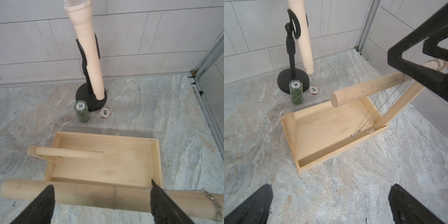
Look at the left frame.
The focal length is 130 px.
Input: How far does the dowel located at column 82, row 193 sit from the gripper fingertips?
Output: 42 millimeters
